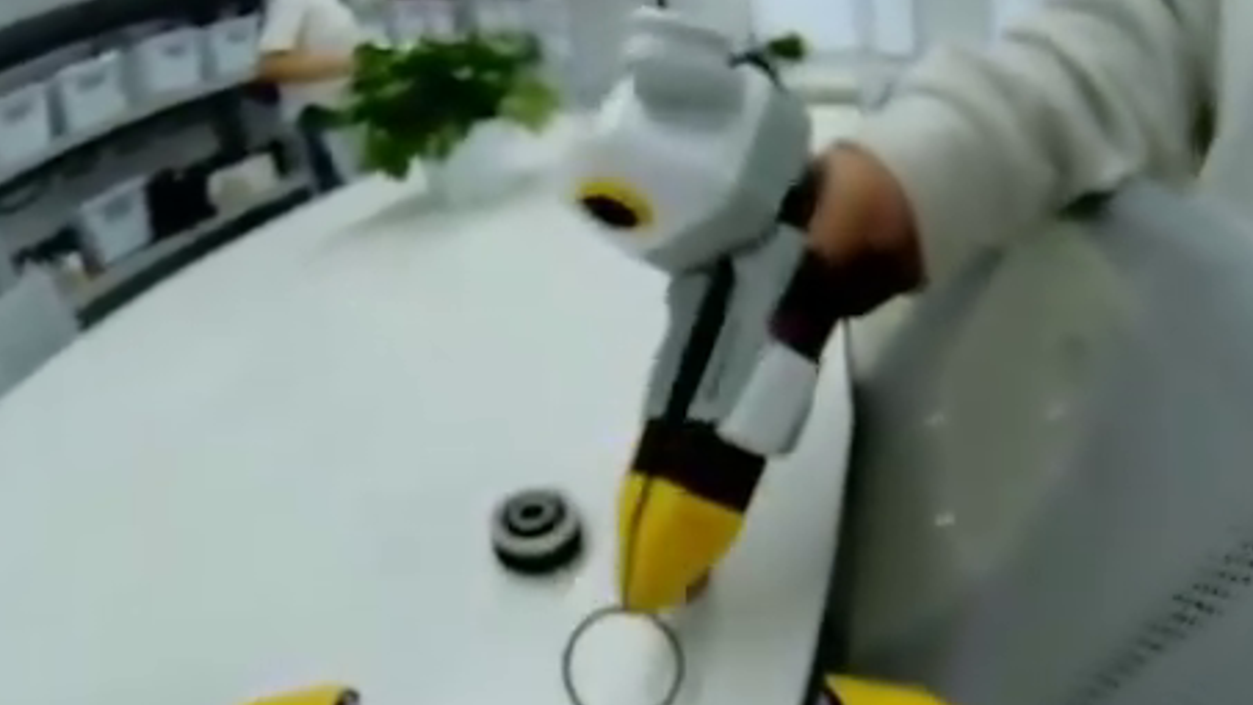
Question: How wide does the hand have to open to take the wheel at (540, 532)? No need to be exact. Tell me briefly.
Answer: 4 cm or so.

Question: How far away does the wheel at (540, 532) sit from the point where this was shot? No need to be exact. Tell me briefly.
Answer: Close to 26 cm.

